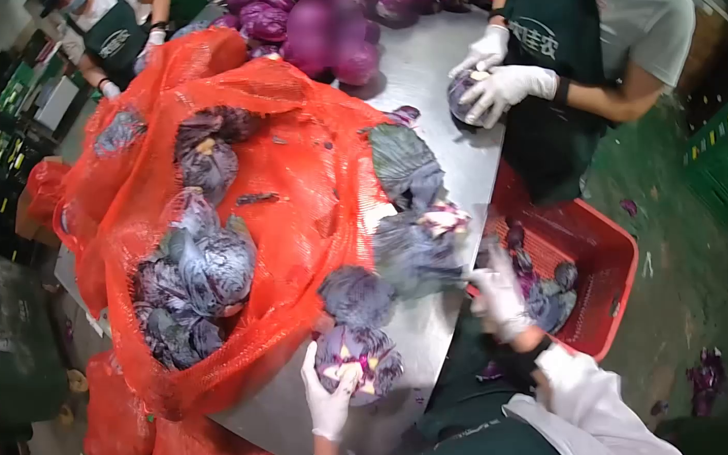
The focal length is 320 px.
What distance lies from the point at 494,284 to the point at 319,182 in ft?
1.302

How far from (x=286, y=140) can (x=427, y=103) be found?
13.20 inches

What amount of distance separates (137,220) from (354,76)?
0.568m

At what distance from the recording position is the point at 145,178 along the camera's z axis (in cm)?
49.6

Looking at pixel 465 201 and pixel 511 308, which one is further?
pixel 465 201

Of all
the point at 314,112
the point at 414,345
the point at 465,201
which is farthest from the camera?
the point at 314,112

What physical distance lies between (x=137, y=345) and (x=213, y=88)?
1.658ft

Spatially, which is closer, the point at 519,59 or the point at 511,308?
the point at 511,308

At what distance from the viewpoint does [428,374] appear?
503mm

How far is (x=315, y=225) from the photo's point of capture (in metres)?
0.614

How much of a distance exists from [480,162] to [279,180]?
428 millimetres

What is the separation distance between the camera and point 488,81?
1.734 feet

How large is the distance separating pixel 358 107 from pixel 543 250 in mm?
837

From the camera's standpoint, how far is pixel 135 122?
48.7 cm

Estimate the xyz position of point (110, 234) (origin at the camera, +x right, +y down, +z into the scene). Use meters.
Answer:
(-0.528, 0.006, 0.502)

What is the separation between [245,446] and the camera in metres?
0.671

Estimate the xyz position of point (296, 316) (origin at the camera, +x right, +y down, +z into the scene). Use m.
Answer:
(-0.119, 0.155, 0.533)

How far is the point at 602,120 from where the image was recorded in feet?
1.785

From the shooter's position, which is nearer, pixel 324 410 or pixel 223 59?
pixel 324 410

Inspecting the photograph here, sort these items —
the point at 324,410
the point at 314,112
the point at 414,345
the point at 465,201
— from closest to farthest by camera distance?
1. the point at 324,410
2. the point at 414,345
3. the point at 465,201
4. the point at 314,112

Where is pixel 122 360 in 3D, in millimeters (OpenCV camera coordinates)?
(-486, 253, 453)

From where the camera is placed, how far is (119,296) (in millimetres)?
458

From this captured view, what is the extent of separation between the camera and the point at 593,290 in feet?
2.870
